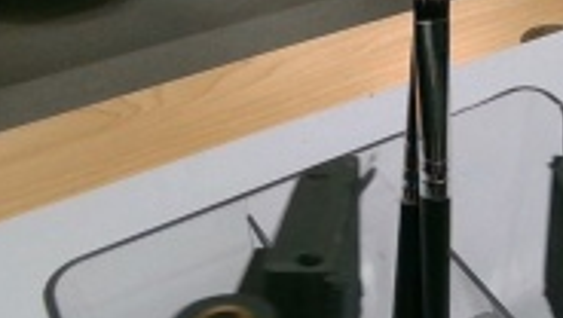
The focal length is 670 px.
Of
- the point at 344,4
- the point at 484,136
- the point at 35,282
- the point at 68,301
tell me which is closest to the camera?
the point at 68,301

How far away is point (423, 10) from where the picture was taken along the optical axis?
0.152 metres

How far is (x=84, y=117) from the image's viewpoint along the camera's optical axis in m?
0.388

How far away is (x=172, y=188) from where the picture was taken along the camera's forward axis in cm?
30.6

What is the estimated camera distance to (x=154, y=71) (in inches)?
60.23

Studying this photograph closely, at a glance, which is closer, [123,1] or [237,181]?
[237,181]

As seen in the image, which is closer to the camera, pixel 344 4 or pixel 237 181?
pixel 237 181

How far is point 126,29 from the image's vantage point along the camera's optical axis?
1.686 meters

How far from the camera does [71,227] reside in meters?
0.293

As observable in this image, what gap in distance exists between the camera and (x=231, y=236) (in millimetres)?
153

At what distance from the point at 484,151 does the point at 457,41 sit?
25.4 cm

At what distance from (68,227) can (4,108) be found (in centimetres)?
128.4

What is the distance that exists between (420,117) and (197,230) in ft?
0.188

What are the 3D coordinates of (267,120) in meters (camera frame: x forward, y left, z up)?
(0.371, 0.006, 0.021)

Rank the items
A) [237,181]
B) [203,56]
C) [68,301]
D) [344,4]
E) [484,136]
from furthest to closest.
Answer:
[344,4] → [203,56] → [237,181] → [484,136] → [68,301]

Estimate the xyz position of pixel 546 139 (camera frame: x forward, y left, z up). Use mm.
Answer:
(171, -71, 5)

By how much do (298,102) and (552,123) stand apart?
223 millimetres

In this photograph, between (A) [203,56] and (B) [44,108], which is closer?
(B) [44,108]

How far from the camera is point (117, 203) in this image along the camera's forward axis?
0.303 m

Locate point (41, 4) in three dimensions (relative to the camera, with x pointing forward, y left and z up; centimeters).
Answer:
(181.8, 60.2, 39.4)

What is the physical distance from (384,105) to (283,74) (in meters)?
0.087

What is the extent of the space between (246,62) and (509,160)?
25.8 cm

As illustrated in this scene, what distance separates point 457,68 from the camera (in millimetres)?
356
